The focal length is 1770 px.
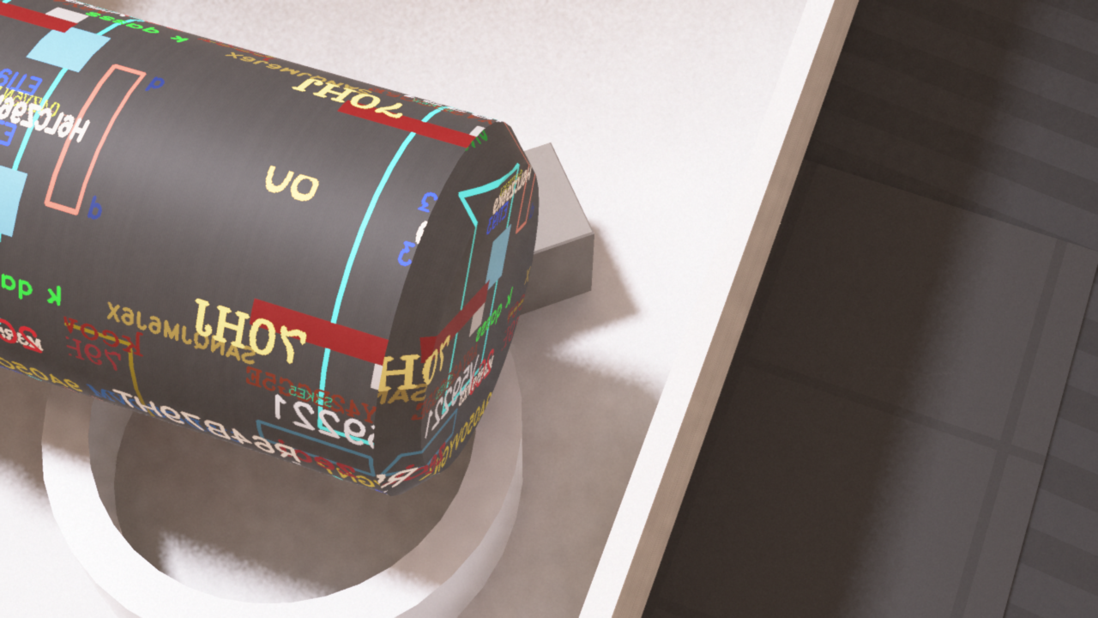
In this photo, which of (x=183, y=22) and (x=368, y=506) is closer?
(x=368, y=506)

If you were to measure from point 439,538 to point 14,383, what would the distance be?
10.6 centimetres

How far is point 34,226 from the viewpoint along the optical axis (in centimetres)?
29.6

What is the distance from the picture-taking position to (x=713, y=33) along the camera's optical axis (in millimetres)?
423

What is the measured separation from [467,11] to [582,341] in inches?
3.66

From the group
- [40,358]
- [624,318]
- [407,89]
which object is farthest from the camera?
[407,89]

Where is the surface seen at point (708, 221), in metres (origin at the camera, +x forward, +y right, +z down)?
(0.398, 0.036, -0.020)

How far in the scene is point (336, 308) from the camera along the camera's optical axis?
28.5 cm

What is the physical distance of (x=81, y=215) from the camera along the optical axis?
0.294 meters

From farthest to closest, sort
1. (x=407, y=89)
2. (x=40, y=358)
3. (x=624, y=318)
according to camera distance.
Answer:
(x=407, y=89), (x=624, y=318), (x=40, y=358)

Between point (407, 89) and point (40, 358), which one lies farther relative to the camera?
point (407, 89)

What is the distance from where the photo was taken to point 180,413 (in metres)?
0.308

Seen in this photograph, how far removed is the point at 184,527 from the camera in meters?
0.363

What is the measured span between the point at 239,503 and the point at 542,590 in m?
0.065

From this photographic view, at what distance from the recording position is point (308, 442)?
0.299 metres

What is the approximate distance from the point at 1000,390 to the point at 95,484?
190mm

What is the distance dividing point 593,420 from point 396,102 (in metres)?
0.097

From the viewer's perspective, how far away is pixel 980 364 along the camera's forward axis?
38.5cm

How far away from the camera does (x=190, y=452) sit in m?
0.370

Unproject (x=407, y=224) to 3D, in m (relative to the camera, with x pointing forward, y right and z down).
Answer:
(0.285, -0.023, -0.014)

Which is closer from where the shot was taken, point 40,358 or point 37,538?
point 40,358

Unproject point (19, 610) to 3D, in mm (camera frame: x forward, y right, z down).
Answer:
(354, -106, 60)

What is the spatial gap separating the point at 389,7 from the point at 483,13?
2.3 centimetres
